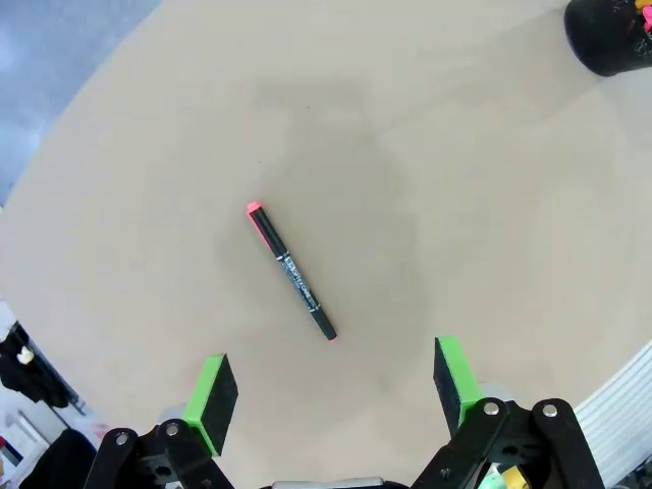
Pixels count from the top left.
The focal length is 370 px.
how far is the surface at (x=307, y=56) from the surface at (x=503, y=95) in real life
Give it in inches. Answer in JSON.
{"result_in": 6.4}

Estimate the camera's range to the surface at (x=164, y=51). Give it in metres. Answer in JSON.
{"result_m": 0.255}

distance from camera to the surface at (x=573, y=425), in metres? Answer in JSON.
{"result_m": 0.079}

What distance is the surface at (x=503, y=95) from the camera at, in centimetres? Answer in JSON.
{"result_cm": 26.0}

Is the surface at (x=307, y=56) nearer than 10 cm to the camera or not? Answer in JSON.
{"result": false}

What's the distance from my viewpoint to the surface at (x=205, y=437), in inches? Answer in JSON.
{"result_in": 4.1}

